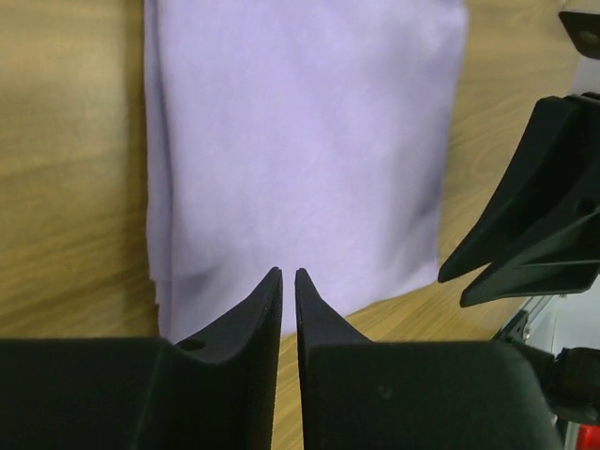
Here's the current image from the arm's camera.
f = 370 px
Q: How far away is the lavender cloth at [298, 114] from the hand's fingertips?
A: approx. 93 mm
